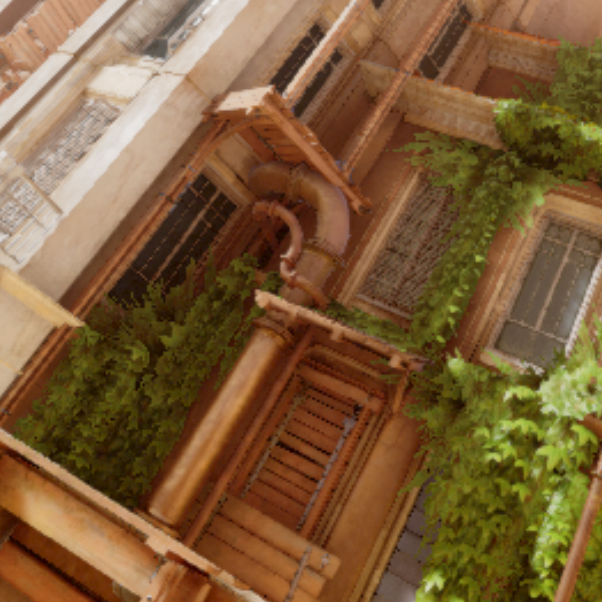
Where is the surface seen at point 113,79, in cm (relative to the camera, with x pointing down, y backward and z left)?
(-385, -1255, 319)

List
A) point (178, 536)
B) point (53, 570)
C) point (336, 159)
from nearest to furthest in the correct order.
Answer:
point (53, 570) < point (178, 536) < point (336, 159)

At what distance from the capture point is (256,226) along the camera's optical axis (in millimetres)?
12825

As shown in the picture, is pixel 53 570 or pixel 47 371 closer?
pixel 53 570

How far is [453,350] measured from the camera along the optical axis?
11.1 metres

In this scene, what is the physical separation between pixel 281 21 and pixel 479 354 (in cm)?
665

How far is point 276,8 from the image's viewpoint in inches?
485

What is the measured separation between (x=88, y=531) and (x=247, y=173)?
8205 millimetres

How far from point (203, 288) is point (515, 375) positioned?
203 inches

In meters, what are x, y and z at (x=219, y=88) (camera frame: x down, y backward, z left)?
(-3.52, -11.84, 1.33)

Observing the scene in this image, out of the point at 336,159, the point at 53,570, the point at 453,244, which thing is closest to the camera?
the point at 53,570

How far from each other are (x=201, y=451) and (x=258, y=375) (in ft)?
3.89

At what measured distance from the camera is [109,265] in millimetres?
10969

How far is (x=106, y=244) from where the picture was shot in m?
11.2

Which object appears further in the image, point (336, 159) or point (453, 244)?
point (336, 159)

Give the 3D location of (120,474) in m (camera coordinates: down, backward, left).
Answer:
(2.20, -10.95, 2.35)

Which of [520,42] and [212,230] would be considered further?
[520,42]

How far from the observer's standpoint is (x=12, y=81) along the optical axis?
18416 millimetres

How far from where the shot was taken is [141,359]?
1122 centimetres

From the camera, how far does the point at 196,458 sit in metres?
10.3

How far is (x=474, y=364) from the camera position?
11.1 metres

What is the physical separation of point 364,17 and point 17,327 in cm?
852

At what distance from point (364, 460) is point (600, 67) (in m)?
9.87
